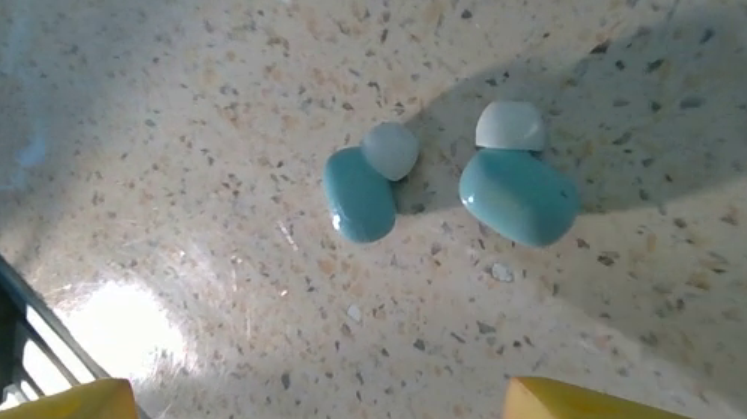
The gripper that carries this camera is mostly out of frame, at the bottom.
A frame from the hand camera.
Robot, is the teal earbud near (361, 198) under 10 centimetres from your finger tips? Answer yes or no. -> yes
